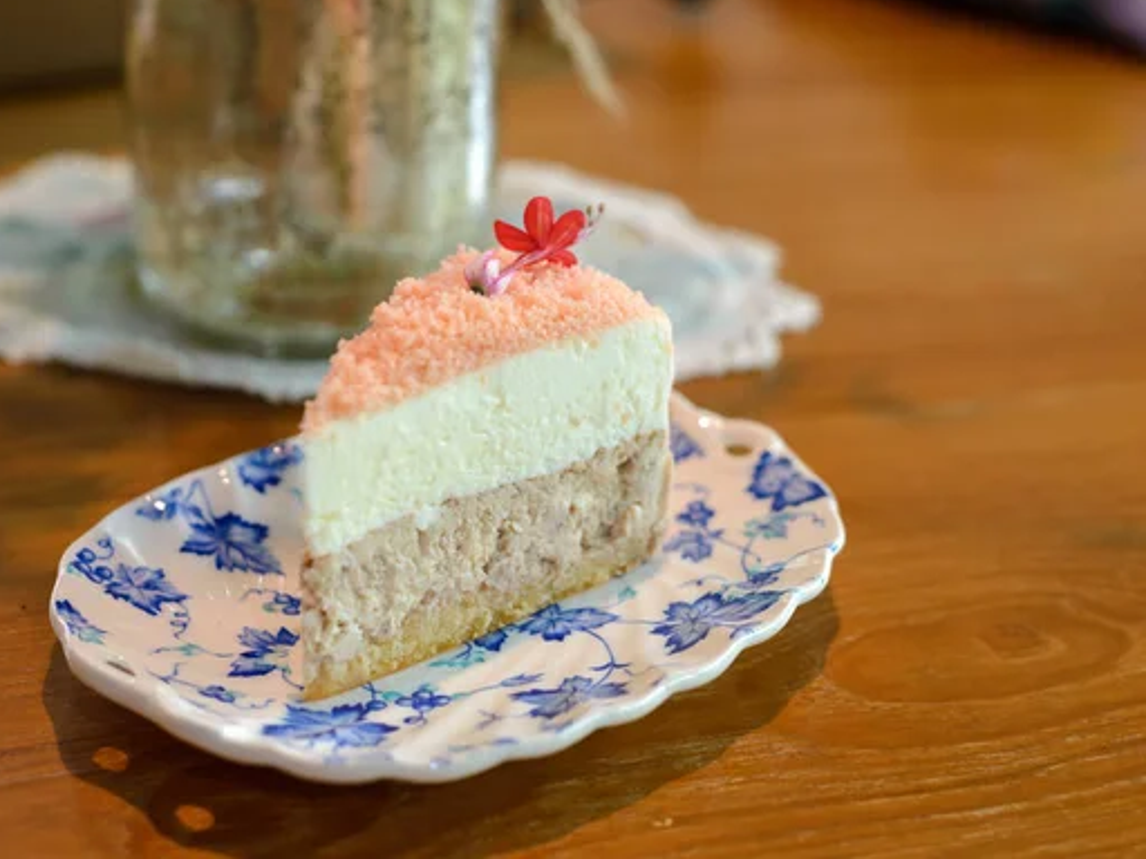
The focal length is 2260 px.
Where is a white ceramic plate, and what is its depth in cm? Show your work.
Pixel: (468, 703)
Edge pixels: (66, 649), (824, 582)
Apparent size = sqrt((824 - 66)**2 + (649 - 582)**2) = 761 px
Physical size ~ 16.9 cm
Depth = focal length * physical size / apparent size = 2260 * 16.9 / 761 = 50.2 cm
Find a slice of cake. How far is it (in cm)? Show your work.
Pixel: (482, 452)
Edge pixels: (312, 699), (603, 274)
Apparent size = sqrt((603 - 312)**2 + (699 - 274)**2) = 515 px
Physical size ~ 11.5 cm
Depth = focal length * physical size / apparent size = 2260 * 11.5 / 515 = 50.5 cm
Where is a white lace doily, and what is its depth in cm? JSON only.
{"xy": [95, 303], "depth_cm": 68.3}
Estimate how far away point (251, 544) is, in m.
0.53
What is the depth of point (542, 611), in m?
0.52
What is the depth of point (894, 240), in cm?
76.7
